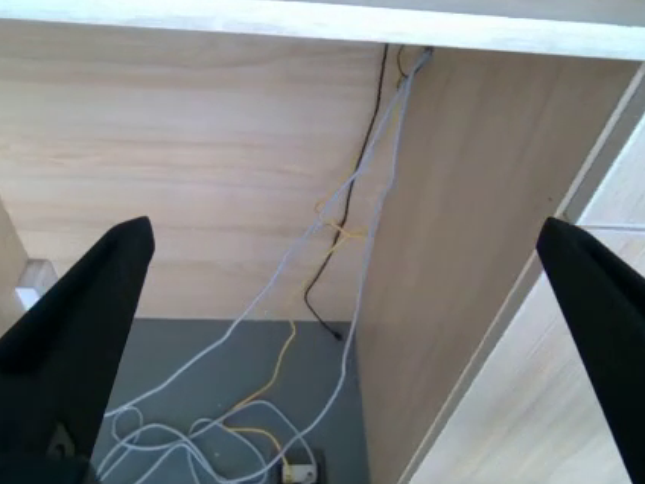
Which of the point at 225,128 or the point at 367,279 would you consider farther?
the point at 367,279

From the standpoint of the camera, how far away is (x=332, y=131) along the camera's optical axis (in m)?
0.89

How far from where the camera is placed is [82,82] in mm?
807

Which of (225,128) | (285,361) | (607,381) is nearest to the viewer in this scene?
(607,381)

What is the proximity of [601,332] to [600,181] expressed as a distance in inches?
11.19

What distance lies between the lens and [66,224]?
1015 millimetres

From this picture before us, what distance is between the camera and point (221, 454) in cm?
104.4

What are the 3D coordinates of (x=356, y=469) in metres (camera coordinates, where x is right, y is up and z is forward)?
(0.073, -0.471, 1.044)

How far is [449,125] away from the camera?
65.5cm

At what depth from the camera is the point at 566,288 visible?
4.77 inches

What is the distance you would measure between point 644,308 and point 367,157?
32.85 inches

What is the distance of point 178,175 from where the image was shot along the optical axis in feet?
3.09

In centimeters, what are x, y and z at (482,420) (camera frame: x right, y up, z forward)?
(19.6, -21.8, 61.8)

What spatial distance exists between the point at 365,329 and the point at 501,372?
586mm

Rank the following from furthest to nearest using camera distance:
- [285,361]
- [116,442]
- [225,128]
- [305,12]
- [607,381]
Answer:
[285,361]
[116,442]
[225,128]
[305,12]
[607,381]

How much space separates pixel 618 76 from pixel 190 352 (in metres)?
1.04

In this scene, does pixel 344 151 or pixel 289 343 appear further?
pixel 289 343

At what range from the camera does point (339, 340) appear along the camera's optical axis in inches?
47.88

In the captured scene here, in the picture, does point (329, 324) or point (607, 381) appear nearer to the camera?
point (607, 381)

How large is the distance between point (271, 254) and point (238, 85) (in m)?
0.39

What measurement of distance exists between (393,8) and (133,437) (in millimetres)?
1041

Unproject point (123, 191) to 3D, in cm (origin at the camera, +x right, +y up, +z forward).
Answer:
(-37.0, 9.4, 96.1)

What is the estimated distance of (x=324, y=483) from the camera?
1023 mm
